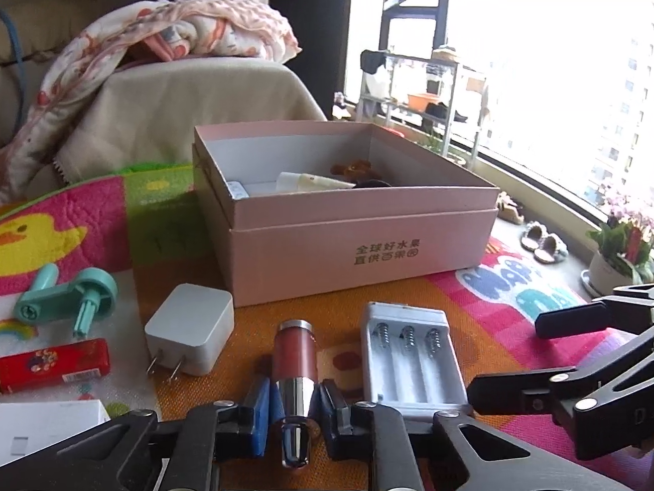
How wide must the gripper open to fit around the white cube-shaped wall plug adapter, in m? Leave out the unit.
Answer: 0.039
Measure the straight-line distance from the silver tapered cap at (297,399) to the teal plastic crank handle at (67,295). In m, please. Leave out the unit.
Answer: 0.147
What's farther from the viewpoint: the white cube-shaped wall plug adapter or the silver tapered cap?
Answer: white cube-shaped wall plug adapter
